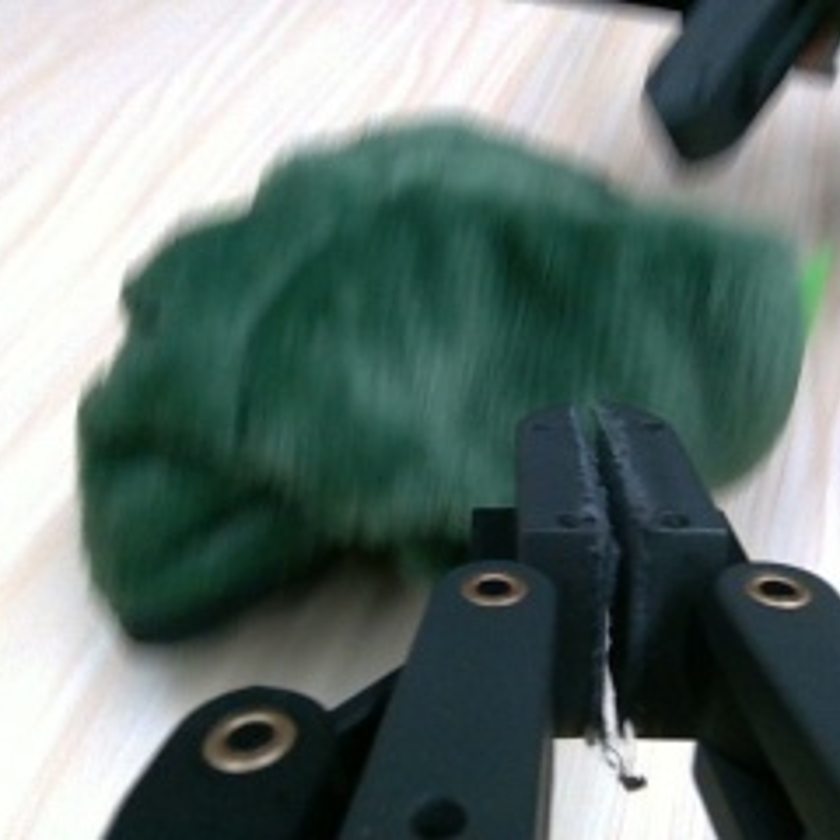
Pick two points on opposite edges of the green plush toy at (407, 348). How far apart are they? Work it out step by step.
Physical size ≈ 15.4 cm
Endpoints: (80, 437), (786, 246)
Size in pixels = √((786 - 80)² + (437 - 246)²) = 731 px
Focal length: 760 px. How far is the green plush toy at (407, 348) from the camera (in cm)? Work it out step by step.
Depth = focal length × physical size / size in pixels = 760 × 15.4 / 731 = 16.0 cm
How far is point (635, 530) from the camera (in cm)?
7.8
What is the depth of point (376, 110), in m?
0.33
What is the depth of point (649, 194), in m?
0.29
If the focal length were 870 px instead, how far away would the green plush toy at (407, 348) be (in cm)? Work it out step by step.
Depth = focal length × physical size / size in pixels = 870 × 15.4 / 731 = 18.3 cm
